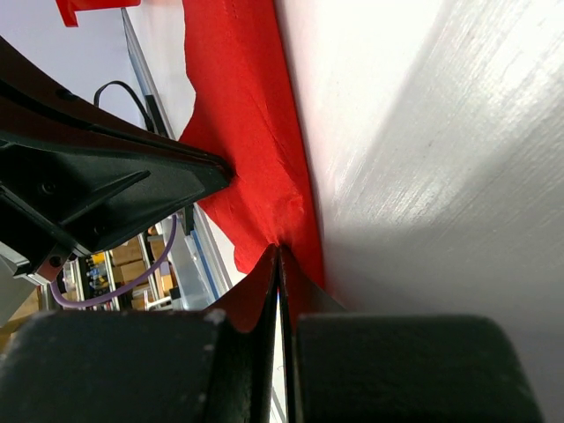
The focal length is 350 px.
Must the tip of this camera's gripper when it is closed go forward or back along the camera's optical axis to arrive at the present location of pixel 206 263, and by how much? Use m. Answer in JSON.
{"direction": "forward", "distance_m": 0.234}

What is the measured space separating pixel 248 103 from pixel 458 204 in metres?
0.087

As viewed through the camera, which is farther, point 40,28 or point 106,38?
point 106,38

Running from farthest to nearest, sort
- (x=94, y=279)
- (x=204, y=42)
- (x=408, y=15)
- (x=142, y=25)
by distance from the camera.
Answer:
(x=94, y=279) > (x=142, y=25) > (x=204, y=42) > (x=408, y=15)

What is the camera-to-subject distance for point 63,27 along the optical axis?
1.801 feet

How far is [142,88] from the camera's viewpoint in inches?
21.40

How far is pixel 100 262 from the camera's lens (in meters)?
4.008

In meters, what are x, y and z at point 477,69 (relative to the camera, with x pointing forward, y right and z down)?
(0.060, 0.034, -0.025)

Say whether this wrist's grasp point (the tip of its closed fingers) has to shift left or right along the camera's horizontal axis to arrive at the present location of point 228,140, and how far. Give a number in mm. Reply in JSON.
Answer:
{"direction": "left", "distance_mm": 21}

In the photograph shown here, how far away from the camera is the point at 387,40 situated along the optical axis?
0.077m

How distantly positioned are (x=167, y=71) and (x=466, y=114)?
0.321 metres

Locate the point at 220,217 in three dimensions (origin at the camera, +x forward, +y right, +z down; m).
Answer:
(0.174, -0.032, 0.003)

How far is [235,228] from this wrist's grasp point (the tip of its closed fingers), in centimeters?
2.9

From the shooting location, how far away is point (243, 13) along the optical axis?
0.116m

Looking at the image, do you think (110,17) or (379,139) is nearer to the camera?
(379,139)

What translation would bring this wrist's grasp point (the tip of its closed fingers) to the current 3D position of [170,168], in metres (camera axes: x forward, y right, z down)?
(0.004, -0.047, -0.037)

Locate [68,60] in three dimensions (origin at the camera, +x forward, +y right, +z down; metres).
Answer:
(0.590, -0.372, -0.260)

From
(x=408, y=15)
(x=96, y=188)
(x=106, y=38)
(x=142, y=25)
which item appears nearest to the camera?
(x=408, y=15)

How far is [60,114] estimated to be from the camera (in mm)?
147

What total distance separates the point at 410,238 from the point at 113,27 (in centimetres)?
67.1

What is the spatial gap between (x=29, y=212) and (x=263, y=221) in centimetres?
10.5

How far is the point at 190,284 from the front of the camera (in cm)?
55.8

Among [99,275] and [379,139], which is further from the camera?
[99,275]

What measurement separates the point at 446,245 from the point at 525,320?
20mm

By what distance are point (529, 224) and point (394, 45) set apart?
4.6 cm

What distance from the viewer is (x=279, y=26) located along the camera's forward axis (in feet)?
0.387

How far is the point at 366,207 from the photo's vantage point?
0.100 meters
